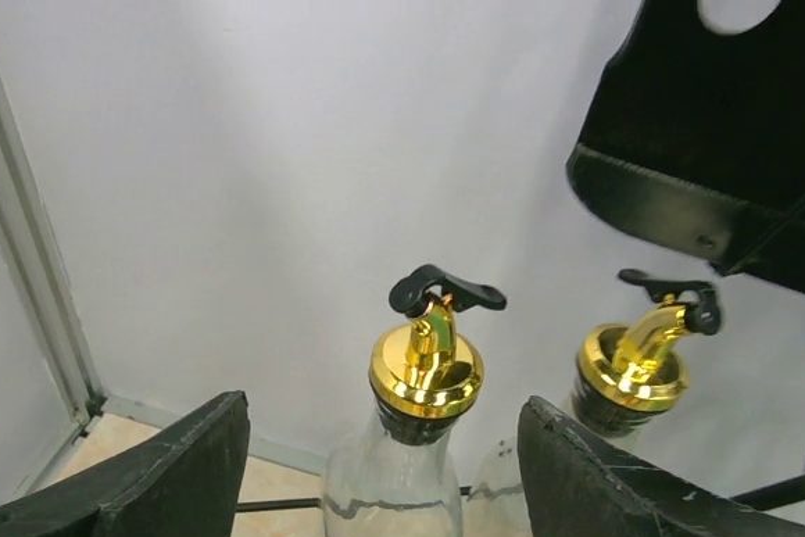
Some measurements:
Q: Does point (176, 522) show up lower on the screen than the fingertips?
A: yes
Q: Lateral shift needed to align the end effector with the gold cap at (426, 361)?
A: 0.014 m right
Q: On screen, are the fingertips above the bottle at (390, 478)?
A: yes
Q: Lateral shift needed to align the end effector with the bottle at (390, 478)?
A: 0.005 m right
